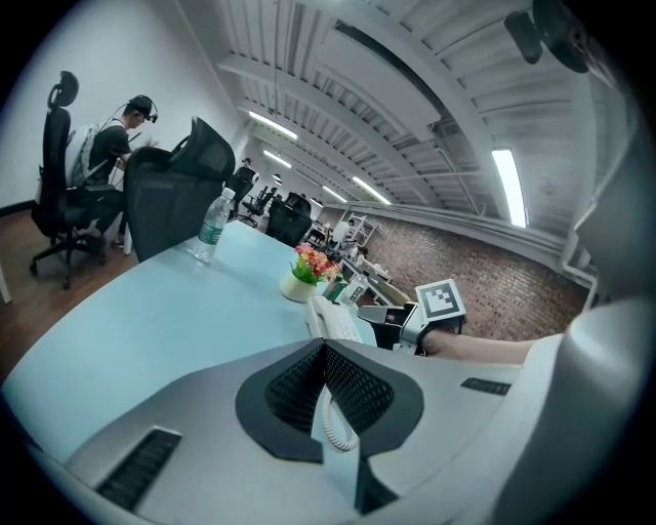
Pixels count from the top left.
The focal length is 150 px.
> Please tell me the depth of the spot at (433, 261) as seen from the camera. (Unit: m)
2.79 m
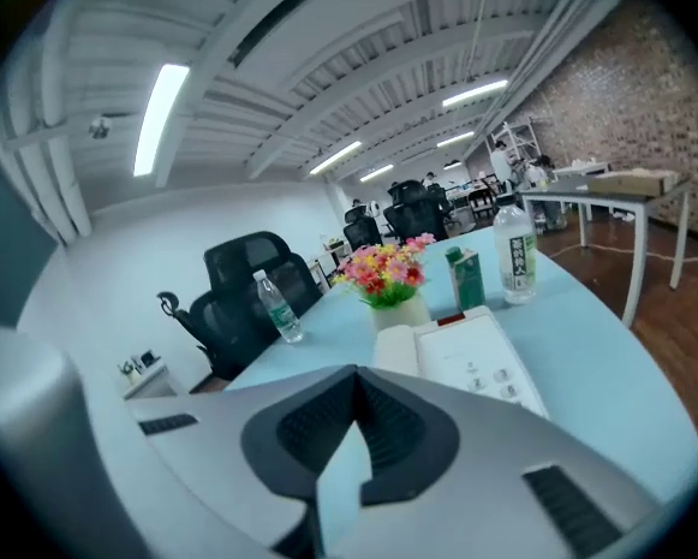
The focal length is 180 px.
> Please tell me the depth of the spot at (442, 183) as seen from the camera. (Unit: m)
3.91 m
